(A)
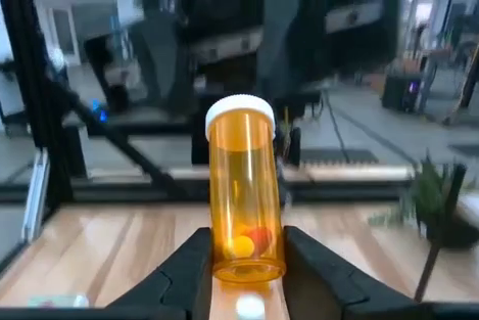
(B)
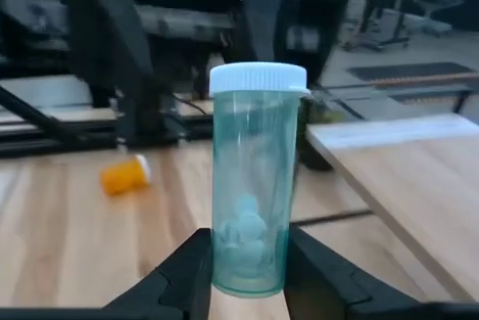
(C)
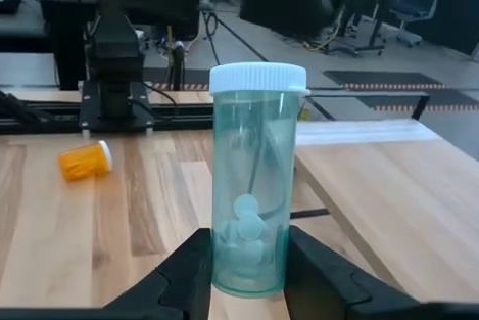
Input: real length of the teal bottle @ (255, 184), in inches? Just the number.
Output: 2.6
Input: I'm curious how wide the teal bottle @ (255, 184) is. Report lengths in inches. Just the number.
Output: 0.9
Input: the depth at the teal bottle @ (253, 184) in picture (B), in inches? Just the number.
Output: 3.7
